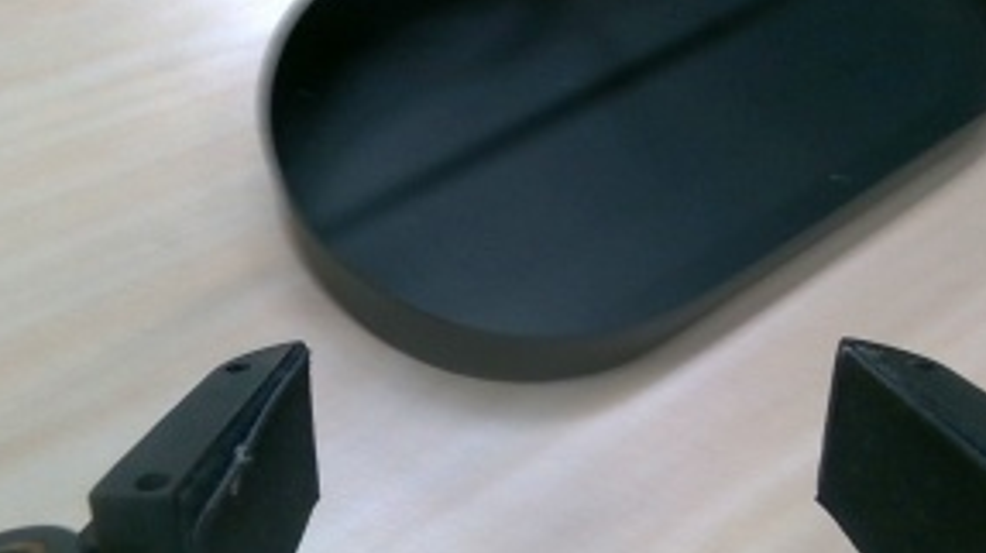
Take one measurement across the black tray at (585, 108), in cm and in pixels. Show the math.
Actual size ≈ 22.3 cm
Edge pixels: (273, 152), (925, 152)
Size in the image = 925 - 273 = 652 px
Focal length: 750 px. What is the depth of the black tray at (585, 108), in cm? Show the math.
Depth = focal length × actual size / size in the image = 750 × 22.3 / 652 = 25.7 cm
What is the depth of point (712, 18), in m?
0.280
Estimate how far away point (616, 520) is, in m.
0.195
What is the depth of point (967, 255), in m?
0.246
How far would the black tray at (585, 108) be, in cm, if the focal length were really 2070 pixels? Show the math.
Depth = focal length × actual size / size in the image = 2070 × 22.3 / 652 = 70.8 cm
